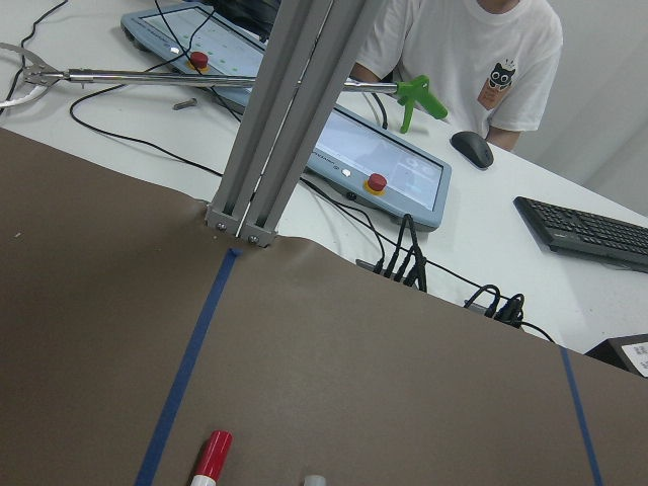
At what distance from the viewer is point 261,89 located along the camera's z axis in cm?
35.5

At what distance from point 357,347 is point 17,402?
0.867ft

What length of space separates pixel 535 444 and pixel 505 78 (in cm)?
103.4

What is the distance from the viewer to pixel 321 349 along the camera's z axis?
0.416 metres

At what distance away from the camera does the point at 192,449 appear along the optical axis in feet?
1.051

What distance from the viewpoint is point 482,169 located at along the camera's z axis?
1.032 metres

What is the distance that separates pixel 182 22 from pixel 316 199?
451 mm

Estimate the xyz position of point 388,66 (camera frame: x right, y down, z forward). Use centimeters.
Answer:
(17.0, -47.3, 124.4)

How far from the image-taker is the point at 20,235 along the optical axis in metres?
0.374

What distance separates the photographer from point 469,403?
1.456 ft

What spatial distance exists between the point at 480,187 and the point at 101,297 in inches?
31.50

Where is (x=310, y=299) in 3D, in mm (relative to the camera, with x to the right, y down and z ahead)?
(-13, 52, 450)

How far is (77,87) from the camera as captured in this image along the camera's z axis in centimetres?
68.4

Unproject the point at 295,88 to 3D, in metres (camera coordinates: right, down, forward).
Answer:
(-0.022, -0.117, 0.351)

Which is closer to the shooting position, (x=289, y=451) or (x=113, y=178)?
(x=289, y=451)

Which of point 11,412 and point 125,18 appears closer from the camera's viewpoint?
point 11,412

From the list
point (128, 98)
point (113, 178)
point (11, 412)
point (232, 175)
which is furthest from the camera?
point (128, 98)

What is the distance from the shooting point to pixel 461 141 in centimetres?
104.7

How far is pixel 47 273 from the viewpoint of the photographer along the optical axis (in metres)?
0.361

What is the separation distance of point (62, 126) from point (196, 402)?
1.528ft

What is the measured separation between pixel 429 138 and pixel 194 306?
2.564 ft

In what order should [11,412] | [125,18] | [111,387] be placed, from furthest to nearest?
[125,18], [111,387], [11,412]
